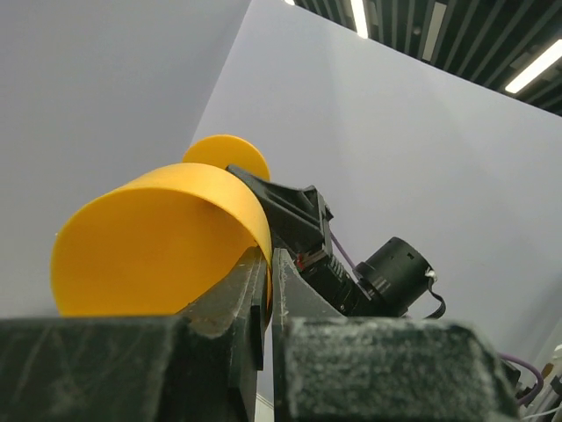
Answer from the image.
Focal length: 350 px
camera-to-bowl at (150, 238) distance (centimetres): 15.9
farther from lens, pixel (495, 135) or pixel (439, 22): pixel (439, 22)
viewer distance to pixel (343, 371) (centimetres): 3.0
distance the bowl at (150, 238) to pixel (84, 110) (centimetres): 60.4
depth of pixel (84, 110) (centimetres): 63.4
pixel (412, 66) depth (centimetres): 83.9
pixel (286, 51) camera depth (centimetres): 89.6
